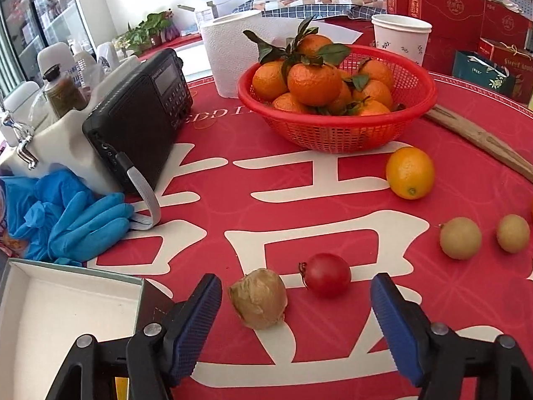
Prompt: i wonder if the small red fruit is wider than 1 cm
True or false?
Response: true

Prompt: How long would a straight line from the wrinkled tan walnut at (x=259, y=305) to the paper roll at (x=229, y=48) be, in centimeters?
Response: 25.6 cm

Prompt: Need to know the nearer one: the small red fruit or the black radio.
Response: the small red fruit

